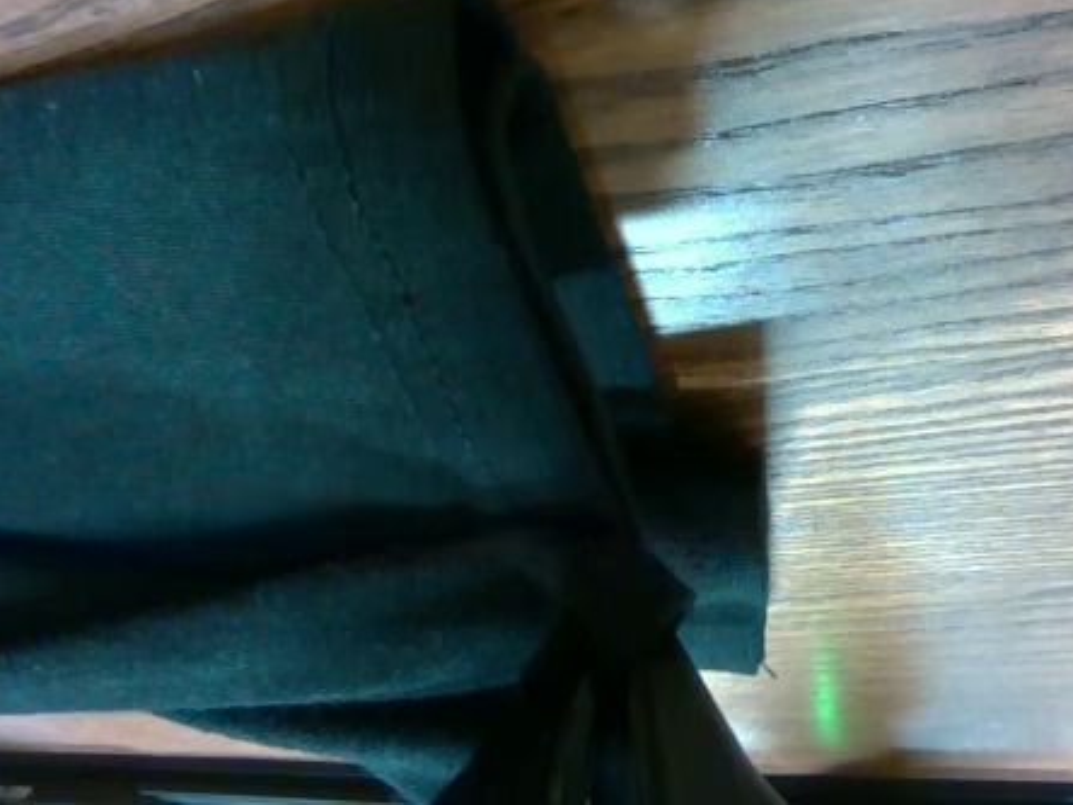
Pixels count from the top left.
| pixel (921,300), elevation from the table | 0 mm. |
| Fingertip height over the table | 53 mm. |
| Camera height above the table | 85 mm. |
